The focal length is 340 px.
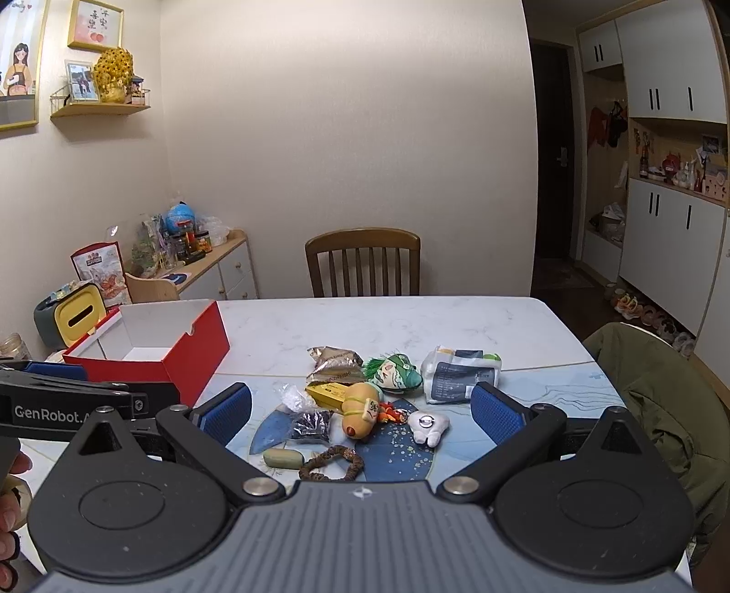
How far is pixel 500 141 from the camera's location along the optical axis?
1.199 m

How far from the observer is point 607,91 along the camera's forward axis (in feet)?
6.540

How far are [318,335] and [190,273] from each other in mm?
623

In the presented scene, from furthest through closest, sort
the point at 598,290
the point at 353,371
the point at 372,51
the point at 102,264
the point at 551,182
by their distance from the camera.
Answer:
1. the point at 551,182
2. the point at 598,290
3. the point at 372,51
4. the point at 102,264
5. the point at 353,371

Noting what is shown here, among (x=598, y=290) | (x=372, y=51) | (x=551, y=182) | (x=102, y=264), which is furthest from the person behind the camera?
(x=551, y=182)

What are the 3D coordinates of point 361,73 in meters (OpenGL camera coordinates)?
(0.002, 0.908, -1.119)

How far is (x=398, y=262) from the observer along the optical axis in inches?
52.89

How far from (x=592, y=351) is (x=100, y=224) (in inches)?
58.71

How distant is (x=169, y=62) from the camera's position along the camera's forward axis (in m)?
1.087

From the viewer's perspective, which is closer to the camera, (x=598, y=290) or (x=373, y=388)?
(x=373, y=388)

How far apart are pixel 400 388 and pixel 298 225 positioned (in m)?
1.094

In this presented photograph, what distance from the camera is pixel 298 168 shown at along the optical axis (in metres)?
1.309

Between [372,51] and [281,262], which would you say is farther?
[281,262]

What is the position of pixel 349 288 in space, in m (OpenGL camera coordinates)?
(-0.048, 0.066, -1.431)

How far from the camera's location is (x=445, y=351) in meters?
0.473

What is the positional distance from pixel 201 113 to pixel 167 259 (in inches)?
26.05

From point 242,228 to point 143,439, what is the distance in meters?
1.487

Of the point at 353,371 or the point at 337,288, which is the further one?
the point at 337,288

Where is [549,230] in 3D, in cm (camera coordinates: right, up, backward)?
(180.4, 71.1, -287.3)

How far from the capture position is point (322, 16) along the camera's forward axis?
1004mm

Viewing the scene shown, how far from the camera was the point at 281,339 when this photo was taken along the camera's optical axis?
67.7 cm

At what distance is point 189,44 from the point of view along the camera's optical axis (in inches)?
41.48

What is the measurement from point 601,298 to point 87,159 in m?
3.234
